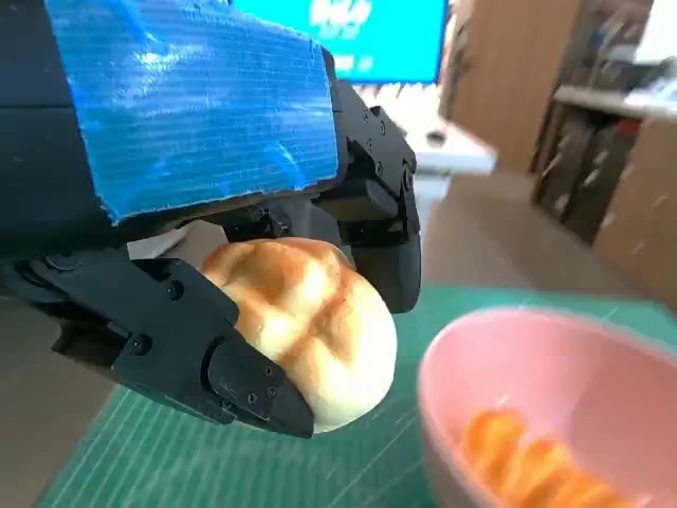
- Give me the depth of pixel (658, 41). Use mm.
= 2376
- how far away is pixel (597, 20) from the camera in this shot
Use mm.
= 2807
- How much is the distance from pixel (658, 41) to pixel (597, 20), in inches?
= 23
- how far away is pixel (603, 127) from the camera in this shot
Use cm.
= 240
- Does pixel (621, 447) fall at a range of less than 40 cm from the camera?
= Yes
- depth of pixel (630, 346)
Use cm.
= 28
